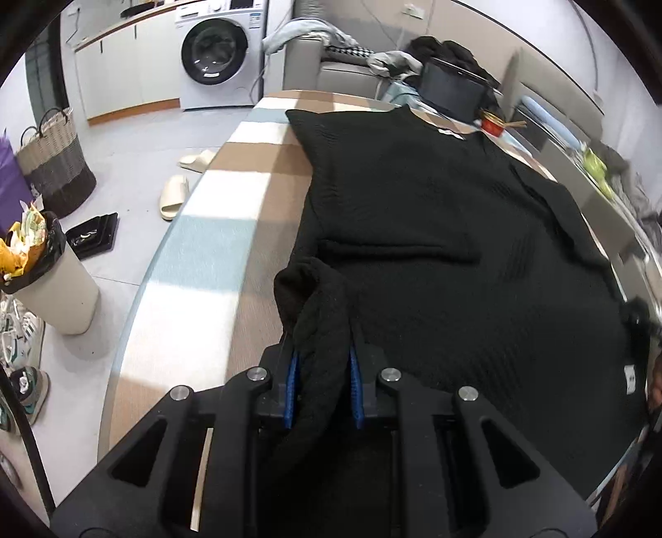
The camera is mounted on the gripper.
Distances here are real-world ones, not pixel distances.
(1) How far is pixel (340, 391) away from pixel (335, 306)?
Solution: 1.5 in
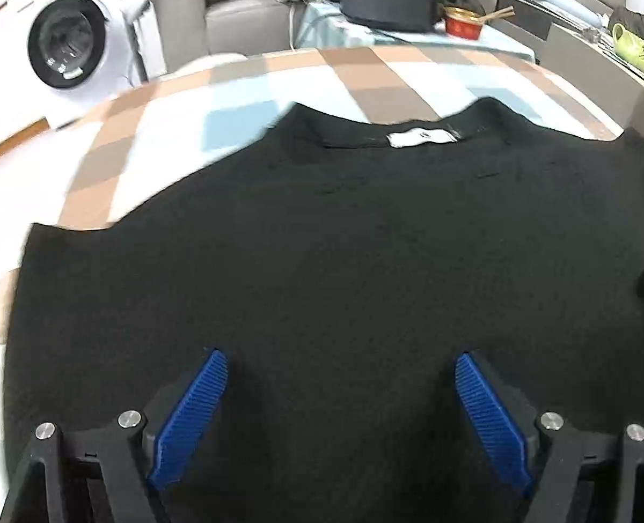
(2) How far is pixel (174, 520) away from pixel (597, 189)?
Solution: 11.8 in
